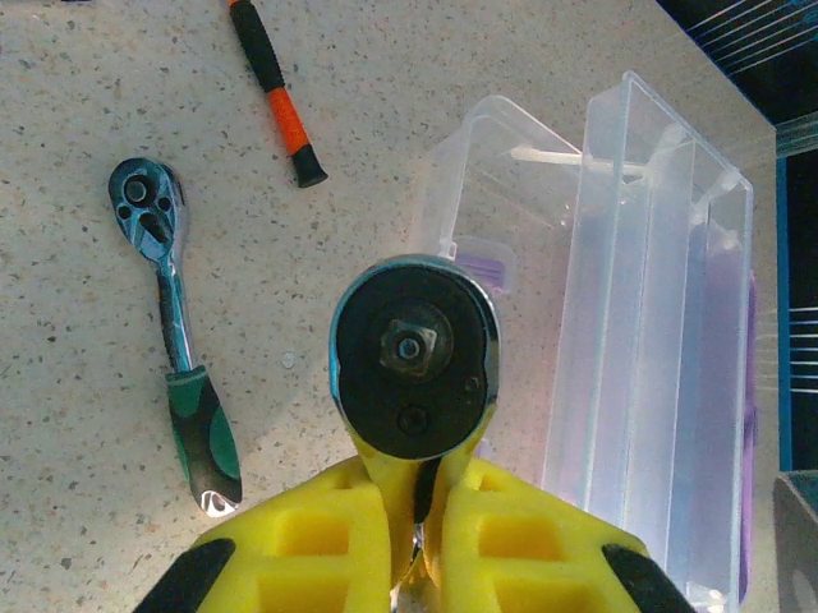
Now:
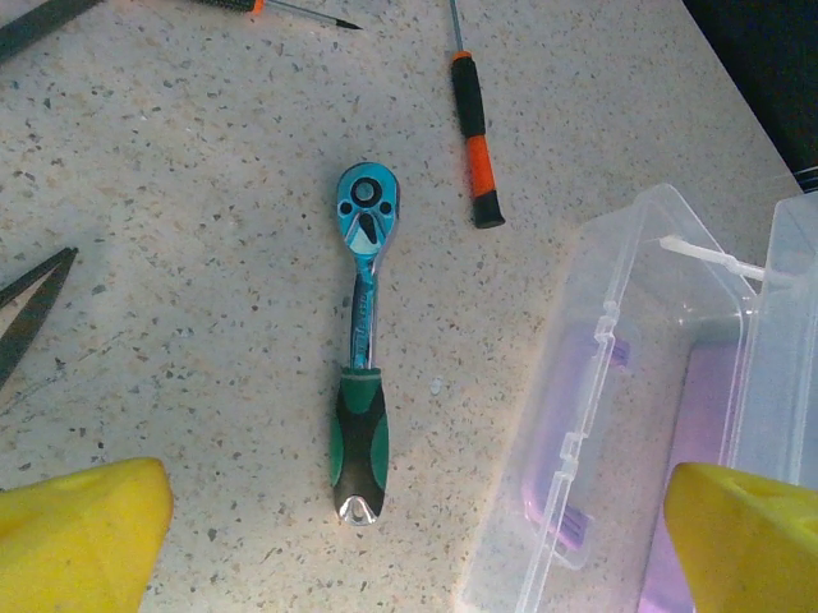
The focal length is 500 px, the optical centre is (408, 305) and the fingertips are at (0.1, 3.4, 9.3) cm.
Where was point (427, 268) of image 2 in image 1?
[251, 245]
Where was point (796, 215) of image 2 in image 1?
[608, 109]
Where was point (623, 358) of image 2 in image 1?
[498, 279]
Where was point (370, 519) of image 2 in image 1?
[230, 507]
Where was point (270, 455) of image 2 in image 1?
[112, 474]
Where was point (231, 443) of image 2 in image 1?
[63, 476]
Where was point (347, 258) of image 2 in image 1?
[143, 262]
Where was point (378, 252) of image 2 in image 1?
[171, 249]
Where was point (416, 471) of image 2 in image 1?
[284, 446]
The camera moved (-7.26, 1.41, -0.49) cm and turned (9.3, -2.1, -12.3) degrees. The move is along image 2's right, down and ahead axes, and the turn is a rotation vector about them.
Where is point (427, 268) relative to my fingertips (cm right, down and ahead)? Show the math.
Match in image 1: (251, 245)
Lens distortion: small
Without the rotation = (251, 245) rotated by (-9.3, 2.1, 12.3) degrees = (280, 297)
Parallax in x = 280 − 427 = -147 px
Pixels from centre = 280 − 408 = -128 px
Depth = (focal length × move right − pixels from centre × move ahead) / parallax = (500 × (-7.26) − (-128) × (-0.49)) / (-147) = (-3630 − 62.72) / (-147) = -3692.72 / (-147) = 25.1 cm
Right of the camera = (x − centre x) × depth / focal length = (427 − 408) × 25.1 / 500 = 1.0 cm
Down from the camera = (y − centre y) × depth / focal length = (268 − 305) × 25.1 / 500 = -1.9 cm
Offset = (right, down, depth) − fingertips = (1.0, -1.9, 25.1) − (0.1, 3.4, 9.3) = (0.9, -5.3, 15.8) cm
Between the fingers? no
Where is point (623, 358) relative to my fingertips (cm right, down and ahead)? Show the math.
Match in image 1: (498, 279)
Lens distortion: small
Without the rotation = (498, 279) rotated by (-9.3, 2.1, 12.3) degrees = (513, 382)
Parallax in x = 513 − 623 = -110 px
Pixels from centre = 513 − 408 = 105 px
Depth = (focal length × move right − pixels from centre × move ahead) / parallax = (500 × (-7.26) − 105 × (-0.49)) / (-110) = (-3630 − (-51.45)) / (-110) = -3578.55 / (-110) = 32.5 cm
Right of the camera = (x − centre x) × depth / focal length = (623 − 408) × 32.5 / 500 = 14.0 cm
Down from the camera = (y − centre y) × depth / focal length = (358 − 305) × 32.5 / 500 = 3.4 cm
Offset = (right, down, depth) − fingertips = (14.0, 3.4, 32.5) − (0.1, 3.4, 9.3) = (13.9, 0.0, 23.2) cm
Between the fingers? no
